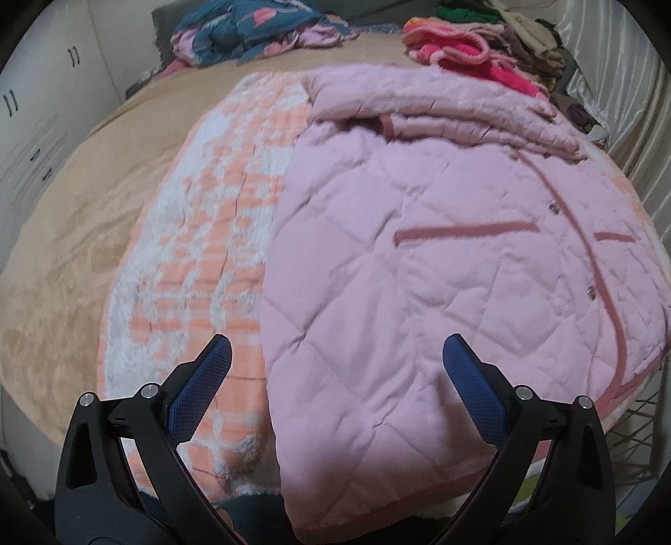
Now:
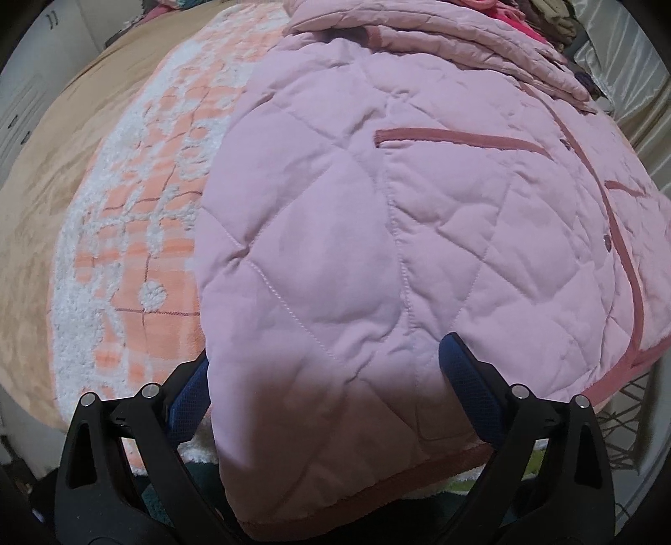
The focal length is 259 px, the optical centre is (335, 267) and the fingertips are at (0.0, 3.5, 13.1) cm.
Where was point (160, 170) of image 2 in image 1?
[213, 254]
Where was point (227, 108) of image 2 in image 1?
[266, 198]
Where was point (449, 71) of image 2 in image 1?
[452, 155]
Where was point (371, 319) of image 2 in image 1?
[394, 381]
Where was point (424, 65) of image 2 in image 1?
[431, 153]
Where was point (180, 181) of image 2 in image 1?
[235, 268]
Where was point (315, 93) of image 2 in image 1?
[345, 197]
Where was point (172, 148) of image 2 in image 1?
[220, 233]
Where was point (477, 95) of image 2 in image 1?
[476, 180]
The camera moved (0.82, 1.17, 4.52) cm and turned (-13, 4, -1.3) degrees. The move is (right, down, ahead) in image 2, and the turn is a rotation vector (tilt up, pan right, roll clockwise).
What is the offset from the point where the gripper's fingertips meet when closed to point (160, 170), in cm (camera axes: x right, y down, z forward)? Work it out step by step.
Match in image 1: (213, 254)
Lens distortion: too large to triangulate
Depth ≈ 15.0 cm
Right of the camera ≈ -13.0 cm
Down from the camera ≈ -7.2 cm
From the fingertips = (right, down, depth) - fingertips = (-13.0, -7.2, 15.0) - (0.0, 3.5, 13.1) = (-13.0, -10.7, 1.9) cm
Between the fingers? no
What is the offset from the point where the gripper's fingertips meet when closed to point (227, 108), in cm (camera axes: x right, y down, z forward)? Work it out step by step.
Match in image 1: (266, 198)
Lens distortion: too large to triangulate
Depth ≈ 17.3 cm
Right of the camera ≈ -9.1 cm
Down from the camera ≈ -13.3 cm
From the fingertips = (right, down, depth) - fingertips = (-9.1, -13.3, 17.3) - (0.0, 3.5, 13.1) = (-9.1, -16.8, 4.2) cm
Between the fingers? no
